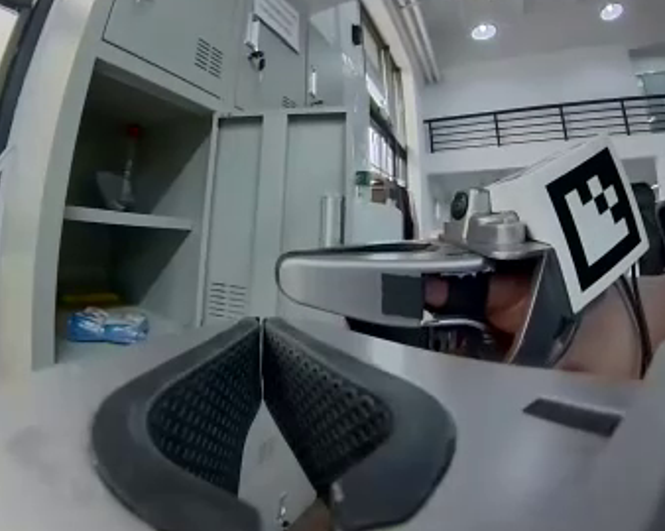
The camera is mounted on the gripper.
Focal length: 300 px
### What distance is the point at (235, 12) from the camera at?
0.452 m or so.

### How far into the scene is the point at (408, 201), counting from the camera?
Maybe 2.880 m.

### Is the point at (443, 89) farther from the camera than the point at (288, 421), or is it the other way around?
The point at (443, 89) sits farther back.

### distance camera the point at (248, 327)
0.107 m, roughly.

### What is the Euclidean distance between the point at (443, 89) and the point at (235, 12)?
The distance is about 6.951 m.

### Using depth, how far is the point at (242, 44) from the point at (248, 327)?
I get 0.640 m.

